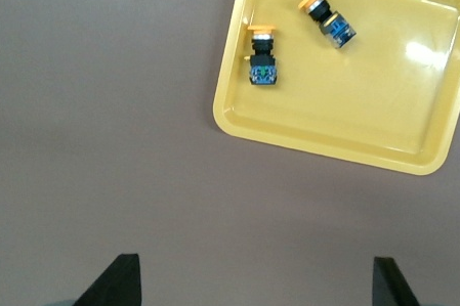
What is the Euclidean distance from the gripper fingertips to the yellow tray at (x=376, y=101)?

43.5 centimetres

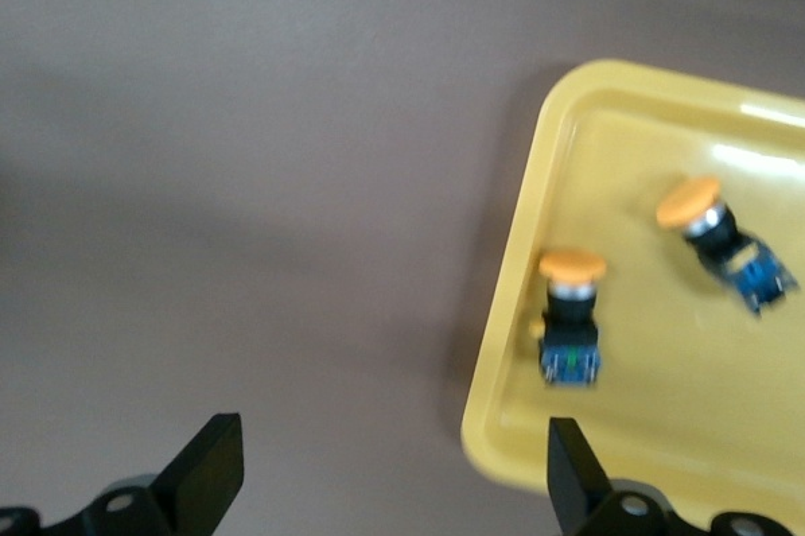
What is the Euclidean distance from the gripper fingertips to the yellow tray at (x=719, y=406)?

27.1 centimetres

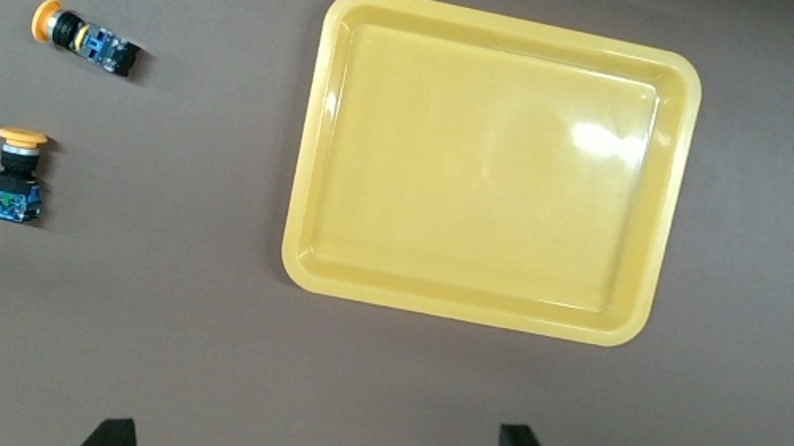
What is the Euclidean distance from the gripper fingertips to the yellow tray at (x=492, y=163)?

42.7 centimetres

